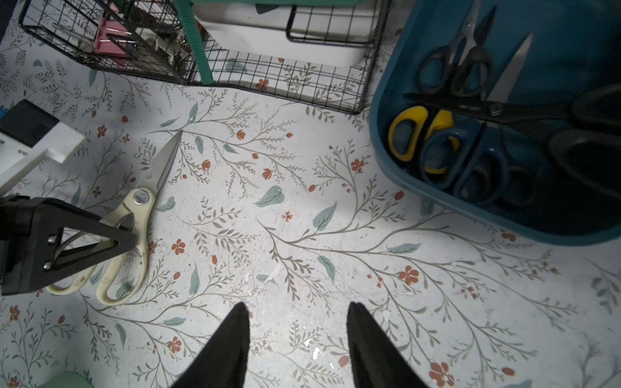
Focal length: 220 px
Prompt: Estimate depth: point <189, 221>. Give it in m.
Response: about 0.251 m

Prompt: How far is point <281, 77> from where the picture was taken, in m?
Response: about 0.253 m

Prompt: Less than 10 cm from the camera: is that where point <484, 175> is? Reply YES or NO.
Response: NO

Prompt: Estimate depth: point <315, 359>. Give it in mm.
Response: about 204 mm

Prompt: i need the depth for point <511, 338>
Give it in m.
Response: about 0.177 m

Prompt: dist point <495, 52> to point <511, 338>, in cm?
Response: about 23.6 cm

